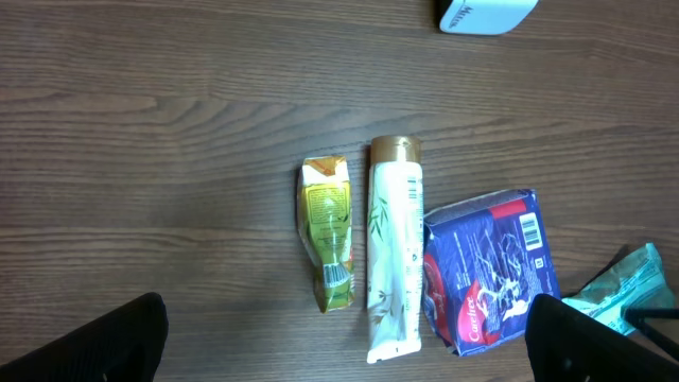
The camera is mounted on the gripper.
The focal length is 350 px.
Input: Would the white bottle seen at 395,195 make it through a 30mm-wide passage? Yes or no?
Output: no
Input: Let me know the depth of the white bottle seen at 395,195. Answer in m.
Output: 0.307
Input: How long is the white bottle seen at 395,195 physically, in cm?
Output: 19.5
